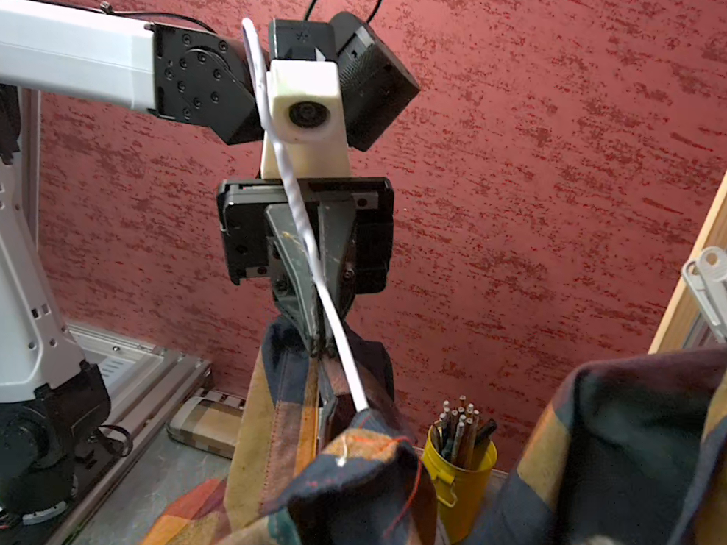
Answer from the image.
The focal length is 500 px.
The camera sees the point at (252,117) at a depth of 14.1 inches.
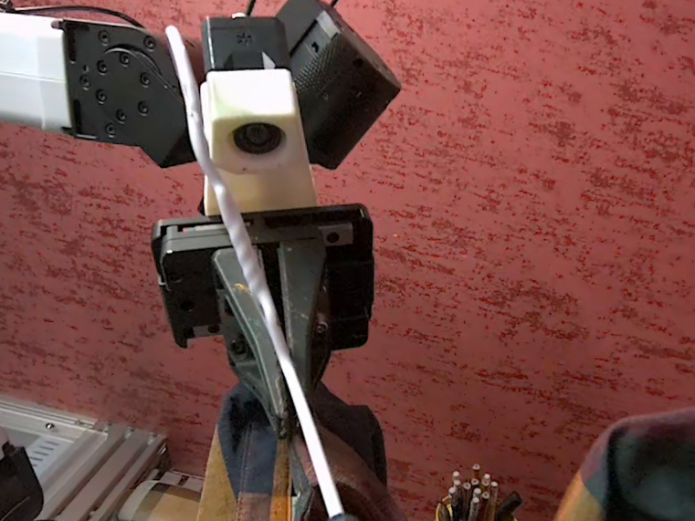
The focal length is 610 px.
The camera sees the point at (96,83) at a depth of 14.7 inches.
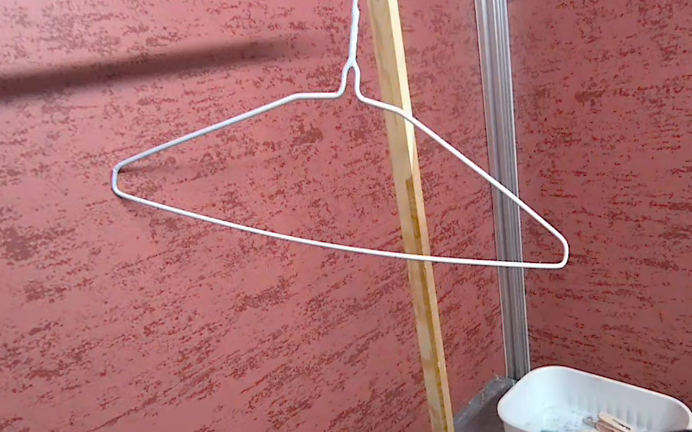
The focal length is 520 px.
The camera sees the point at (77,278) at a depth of 18.0 inches.
